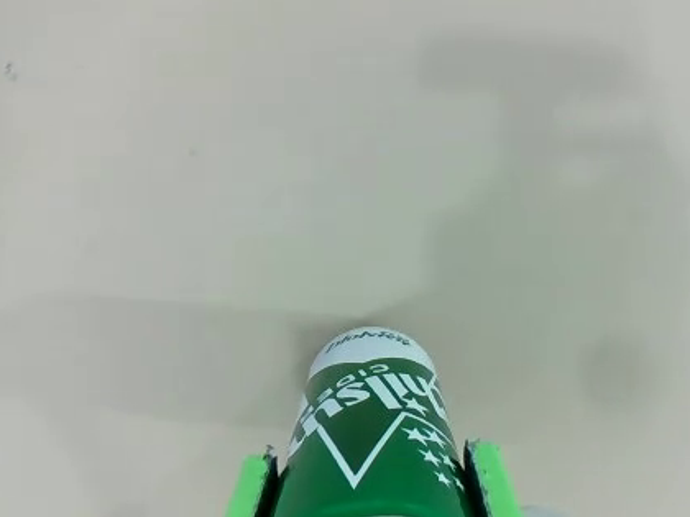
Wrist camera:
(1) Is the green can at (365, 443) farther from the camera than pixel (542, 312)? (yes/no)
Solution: No.
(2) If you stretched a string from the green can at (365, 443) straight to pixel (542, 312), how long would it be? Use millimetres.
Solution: Approximately 134 mm.
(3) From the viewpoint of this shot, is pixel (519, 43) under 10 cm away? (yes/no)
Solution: No.
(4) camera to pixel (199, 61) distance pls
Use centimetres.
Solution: Approximately 21.8 cm.
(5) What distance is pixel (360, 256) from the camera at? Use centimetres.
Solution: Approximately 23.0 cm.
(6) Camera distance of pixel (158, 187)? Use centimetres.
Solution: Approximately 22.8 cm.
